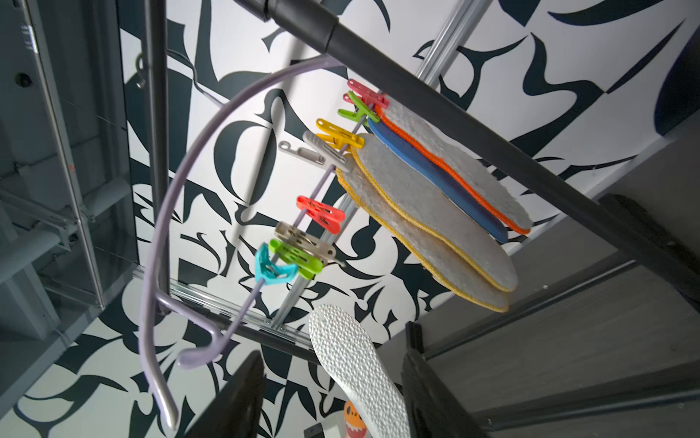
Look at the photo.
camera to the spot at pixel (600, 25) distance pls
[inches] 14.5
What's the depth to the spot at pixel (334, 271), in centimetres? 76.5
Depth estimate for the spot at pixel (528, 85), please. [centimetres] 42.5
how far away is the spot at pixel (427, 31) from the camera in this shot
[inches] 15.7
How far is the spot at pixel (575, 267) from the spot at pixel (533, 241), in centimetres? 10.4
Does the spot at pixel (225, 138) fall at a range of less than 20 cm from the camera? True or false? false
